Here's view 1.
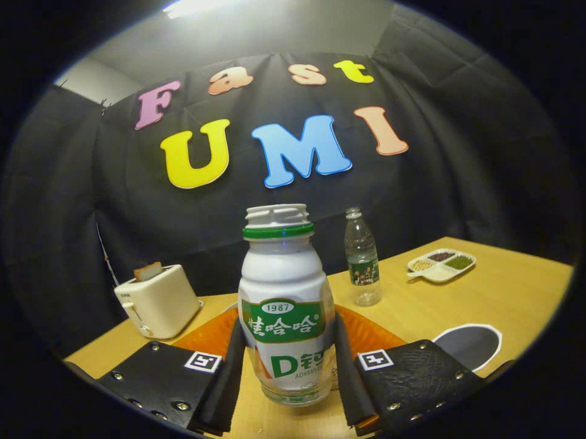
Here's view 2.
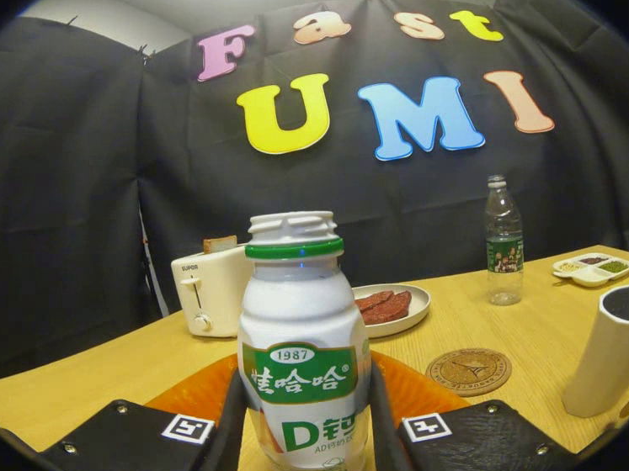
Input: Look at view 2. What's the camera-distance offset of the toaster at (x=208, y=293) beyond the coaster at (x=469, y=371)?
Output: 19.9 centimetres farther.
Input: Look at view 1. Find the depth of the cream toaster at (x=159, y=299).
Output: 29.6 centimetres from the camera.
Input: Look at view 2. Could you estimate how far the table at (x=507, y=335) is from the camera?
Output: Roughly 22.7 centimetres.
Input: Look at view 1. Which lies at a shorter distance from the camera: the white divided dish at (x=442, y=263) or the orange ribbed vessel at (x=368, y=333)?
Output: I'd say the orange ribbed vessel.
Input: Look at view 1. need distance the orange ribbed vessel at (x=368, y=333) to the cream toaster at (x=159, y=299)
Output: ~38.3 centimetres
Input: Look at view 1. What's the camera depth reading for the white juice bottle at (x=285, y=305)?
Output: The depth is 8.6 centimetres.
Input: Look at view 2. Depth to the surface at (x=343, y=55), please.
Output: The camera is 75.0 centimetres from the surface at (x=343, y=55).
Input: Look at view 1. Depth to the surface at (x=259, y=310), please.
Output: Close to 8.7 centimetres.
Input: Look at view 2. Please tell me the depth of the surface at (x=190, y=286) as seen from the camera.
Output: 38.3 centimetres, roughly.
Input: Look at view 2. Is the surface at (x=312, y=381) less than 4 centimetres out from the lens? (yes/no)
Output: No.
